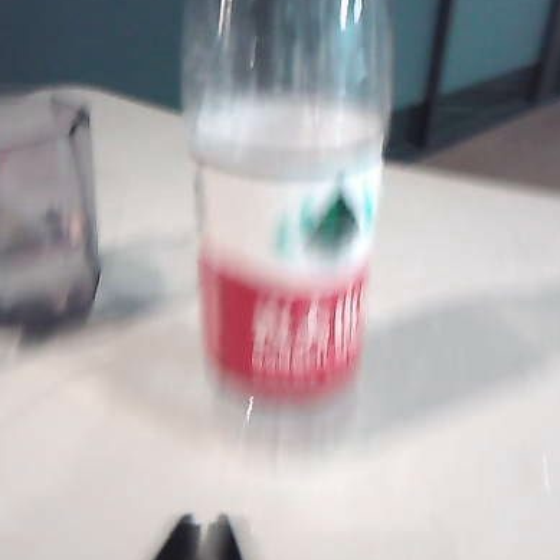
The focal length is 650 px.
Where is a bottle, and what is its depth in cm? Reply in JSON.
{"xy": [287, 232], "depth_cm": 19.3}
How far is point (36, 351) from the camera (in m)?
0.318
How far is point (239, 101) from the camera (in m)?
0.179
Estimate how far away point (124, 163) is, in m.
0.531
